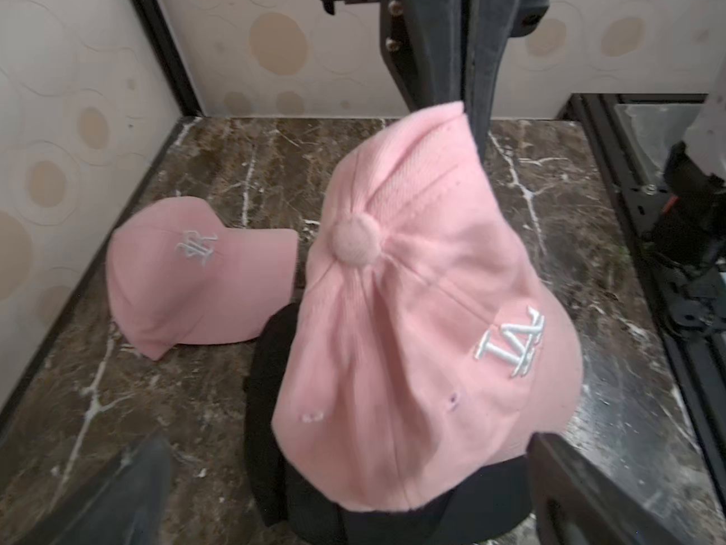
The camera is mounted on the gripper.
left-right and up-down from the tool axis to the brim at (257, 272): 0.106 m left, 0.154 m down
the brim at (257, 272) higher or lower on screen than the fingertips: higher
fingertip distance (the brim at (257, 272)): 0.377 m
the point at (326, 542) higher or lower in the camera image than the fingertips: lower
